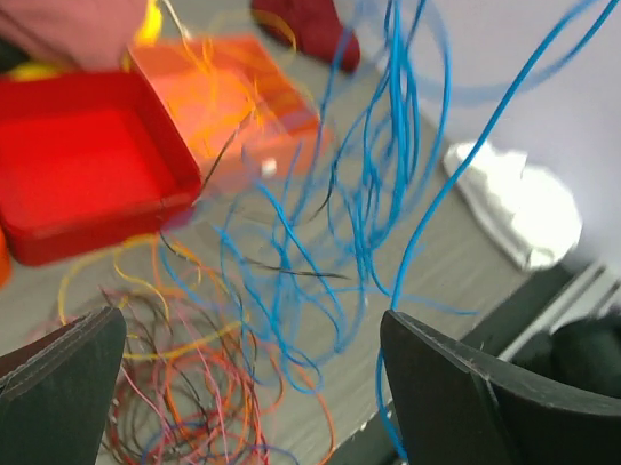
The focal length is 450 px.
- If you pull the white cloth seen at <526, 209> toward the centre of the photo, on which side of it are you, left or right?
- Left.
- Taking min over x of the image's centre point and the white cloth seen at <526, 209>, which would be picked, the object or the centre?
- The centre.
